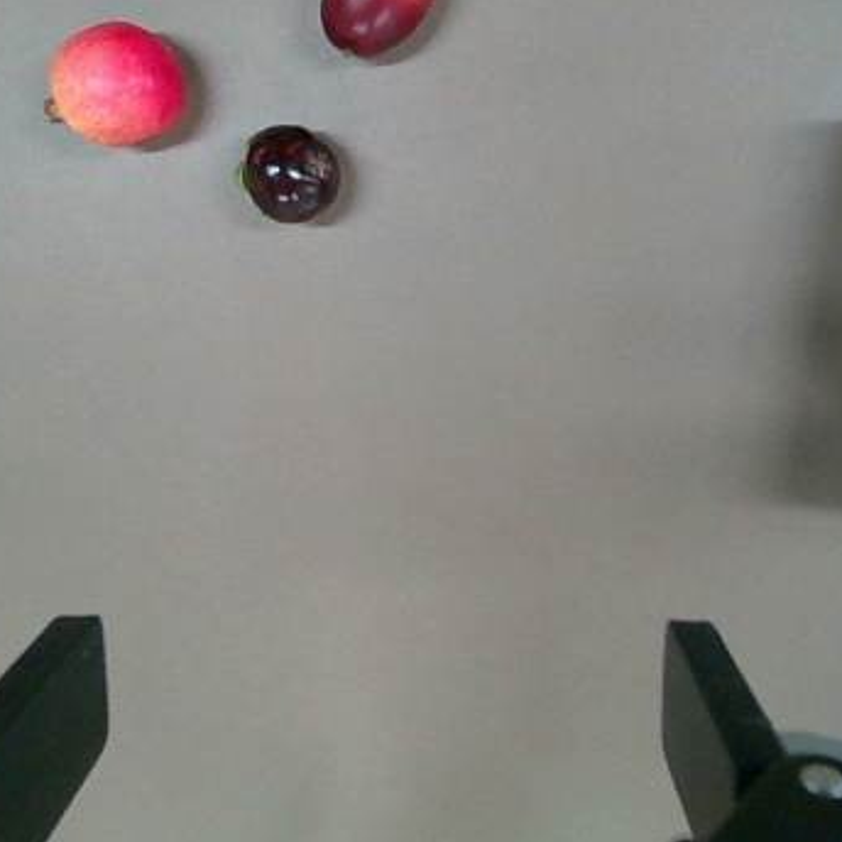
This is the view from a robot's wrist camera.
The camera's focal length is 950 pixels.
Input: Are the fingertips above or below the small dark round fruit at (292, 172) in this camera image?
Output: below
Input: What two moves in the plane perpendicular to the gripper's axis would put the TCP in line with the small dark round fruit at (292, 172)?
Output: 0.082 m to the left, 0.110 m up
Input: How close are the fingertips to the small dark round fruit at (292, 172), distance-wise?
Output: about 0.442 m
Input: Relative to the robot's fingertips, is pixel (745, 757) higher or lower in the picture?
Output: lower
